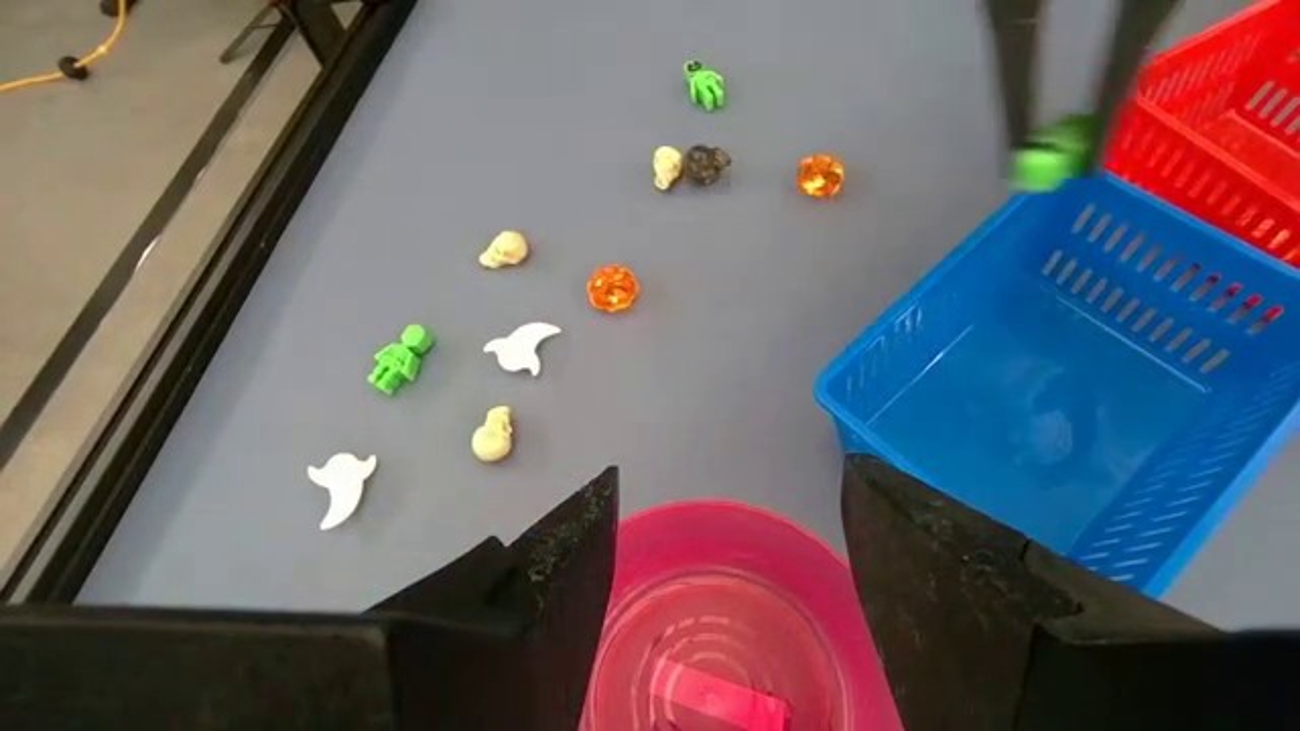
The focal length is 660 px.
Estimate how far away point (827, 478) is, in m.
0.27
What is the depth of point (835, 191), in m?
0.34
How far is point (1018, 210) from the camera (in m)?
0.25
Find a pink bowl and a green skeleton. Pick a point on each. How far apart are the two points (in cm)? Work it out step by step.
Pink bowl: at (738, 650), depth: about 23.6 cm
Green skeleton: at (399, 356), depth: about 30.4 cm
Difference across the image: about 18.3 cm
Depth difference = 30.4 - 23.6 = 6.8 cm
Distance = sqrt(difference across the image^2 + depth difference^2) = sqrt(18.3^2 + 6.8^2) = 19.5 cm
